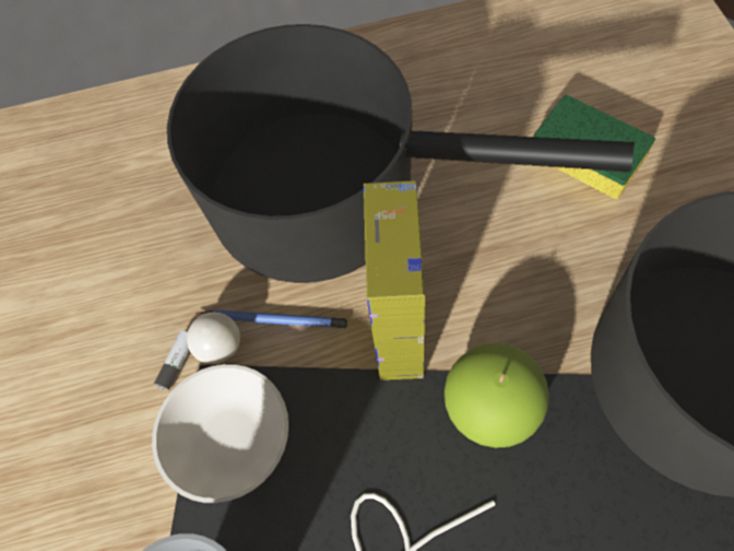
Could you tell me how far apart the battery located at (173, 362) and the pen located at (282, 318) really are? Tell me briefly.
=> They're about 0.097 metres apart.
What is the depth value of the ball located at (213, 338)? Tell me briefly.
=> 0.530 metres, roughly.
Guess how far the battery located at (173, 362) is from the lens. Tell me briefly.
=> That's 0.553 metres.
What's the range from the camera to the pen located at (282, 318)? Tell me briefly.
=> The depth is 0.570 metres.
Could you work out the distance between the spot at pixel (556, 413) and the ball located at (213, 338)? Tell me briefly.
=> Approximately 0.282 metres.
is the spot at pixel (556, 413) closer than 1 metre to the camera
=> Yes.
